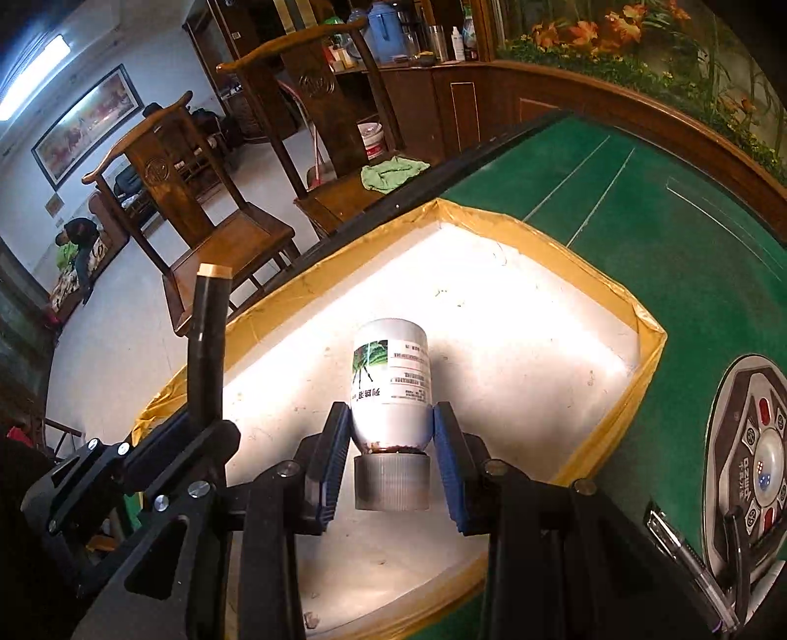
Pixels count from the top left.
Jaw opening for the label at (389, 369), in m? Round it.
It measures about 0.03 metres.

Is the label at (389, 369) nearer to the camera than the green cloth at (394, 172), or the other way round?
The label is nearer.

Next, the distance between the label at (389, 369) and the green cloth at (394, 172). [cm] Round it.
Somewhere around 82 centimetres.

